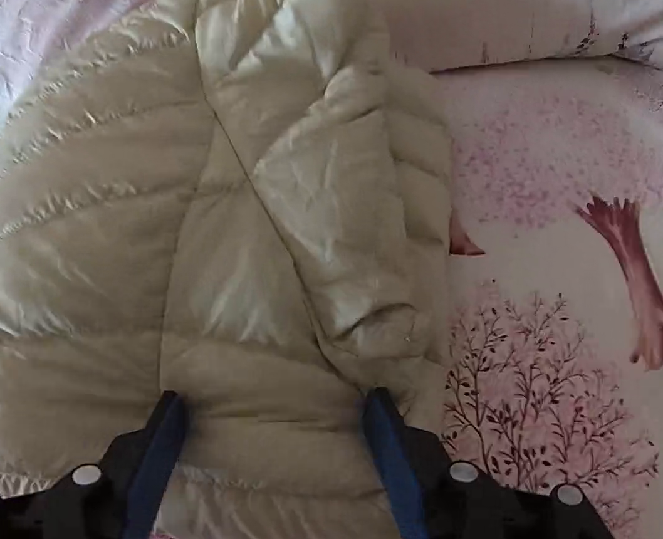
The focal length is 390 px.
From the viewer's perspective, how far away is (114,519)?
0.177ft

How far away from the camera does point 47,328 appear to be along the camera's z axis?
105 millimetres

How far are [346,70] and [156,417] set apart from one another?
0.152 meters

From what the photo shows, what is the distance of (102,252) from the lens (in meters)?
0.117

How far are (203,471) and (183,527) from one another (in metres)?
0.023

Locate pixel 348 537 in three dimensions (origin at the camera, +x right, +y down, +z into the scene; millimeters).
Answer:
(7, 75, 91)

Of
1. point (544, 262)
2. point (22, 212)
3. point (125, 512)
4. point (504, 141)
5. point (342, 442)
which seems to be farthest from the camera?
point (504, 141)

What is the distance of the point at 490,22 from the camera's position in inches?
9.58

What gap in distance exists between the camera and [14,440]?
8.8 centimetres

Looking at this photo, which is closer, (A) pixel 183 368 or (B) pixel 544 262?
(A) pixel 183 368

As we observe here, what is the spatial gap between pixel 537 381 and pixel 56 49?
0.490 meters

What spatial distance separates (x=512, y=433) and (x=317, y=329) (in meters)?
0.090

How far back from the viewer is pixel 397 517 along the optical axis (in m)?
0.074

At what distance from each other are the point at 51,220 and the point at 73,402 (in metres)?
0.072

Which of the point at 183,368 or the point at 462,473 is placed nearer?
the point at 462,473

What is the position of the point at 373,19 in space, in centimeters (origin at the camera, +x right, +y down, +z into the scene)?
(2.8, -13.7, 18.0)

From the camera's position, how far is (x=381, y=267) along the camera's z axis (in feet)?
0.390

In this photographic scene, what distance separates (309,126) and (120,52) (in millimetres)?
127

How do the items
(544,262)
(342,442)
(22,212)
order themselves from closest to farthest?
1. (342,442)
2. (22,212)
3. (544,262)

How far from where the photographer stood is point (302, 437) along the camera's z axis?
9.9 centimetres

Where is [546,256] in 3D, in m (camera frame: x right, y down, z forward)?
(0.105, -0.009, 0.168)

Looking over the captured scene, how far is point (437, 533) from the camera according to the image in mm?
60

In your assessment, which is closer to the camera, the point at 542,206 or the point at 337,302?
the point at 337,302
